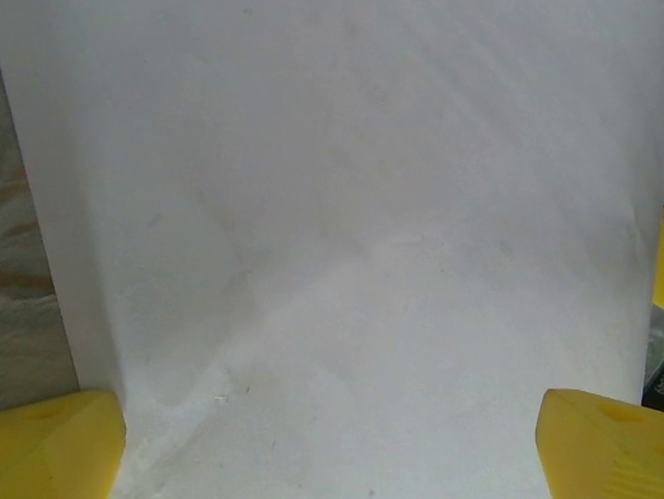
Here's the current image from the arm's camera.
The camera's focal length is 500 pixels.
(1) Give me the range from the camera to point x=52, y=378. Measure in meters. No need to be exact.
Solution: about 0.09 meters
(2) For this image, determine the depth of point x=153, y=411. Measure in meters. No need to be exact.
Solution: about 0.10 meters
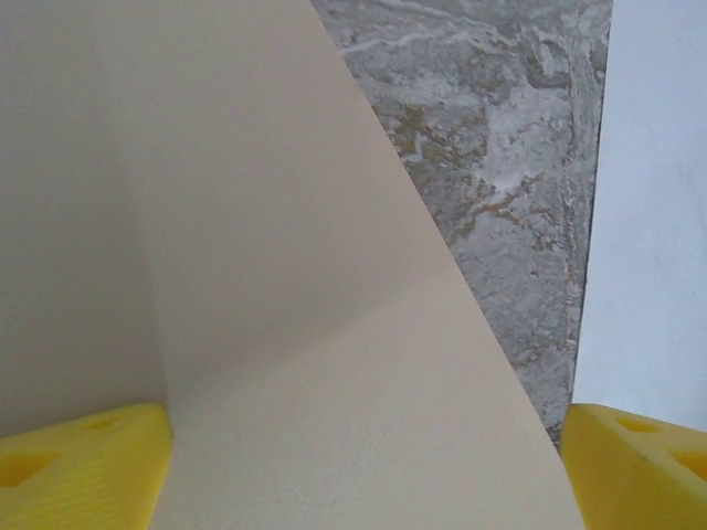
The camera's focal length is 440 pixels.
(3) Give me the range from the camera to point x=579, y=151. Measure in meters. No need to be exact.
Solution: about 0.17 meters
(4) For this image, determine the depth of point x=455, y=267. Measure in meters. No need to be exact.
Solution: about 0.14 meters
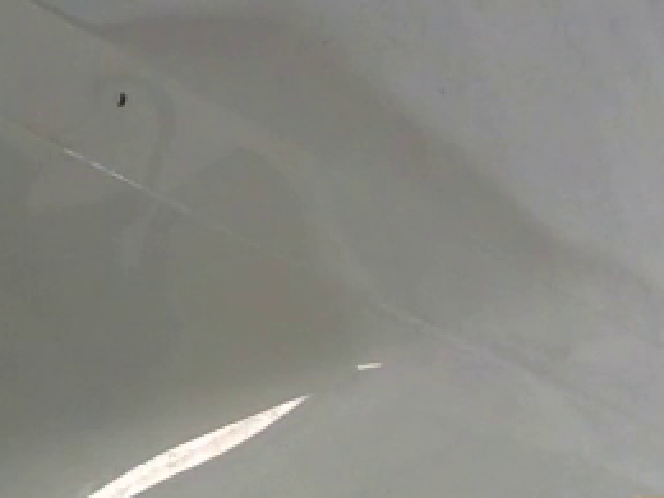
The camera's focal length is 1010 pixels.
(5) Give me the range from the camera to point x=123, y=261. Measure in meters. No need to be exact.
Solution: about 0.09 meters
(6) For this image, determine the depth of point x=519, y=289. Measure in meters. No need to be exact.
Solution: about 0.12 meters
